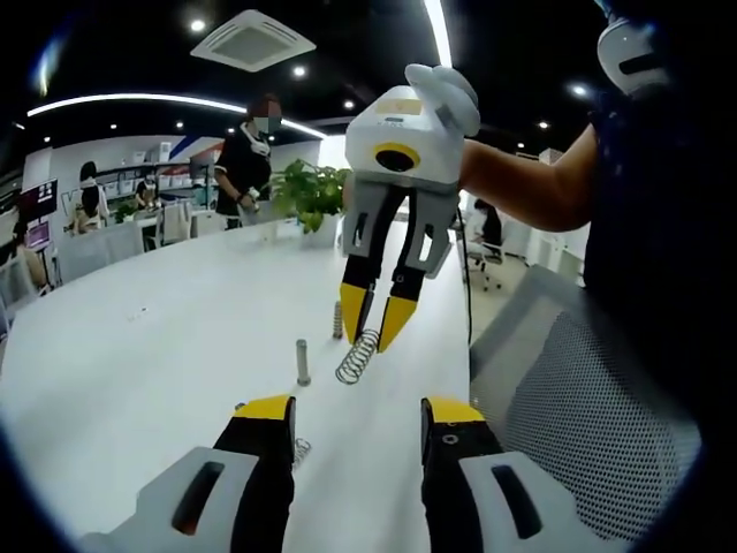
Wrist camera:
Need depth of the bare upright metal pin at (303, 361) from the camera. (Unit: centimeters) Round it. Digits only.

25

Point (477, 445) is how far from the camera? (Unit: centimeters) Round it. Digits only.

6

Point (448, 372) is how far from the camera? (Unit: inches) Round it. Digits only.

12

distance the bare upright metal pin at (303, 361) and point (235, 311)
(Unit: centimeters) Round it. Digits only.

23

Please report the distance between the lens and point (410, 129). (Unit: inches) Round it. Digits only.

4

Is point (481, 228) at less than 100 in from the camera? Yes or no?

no

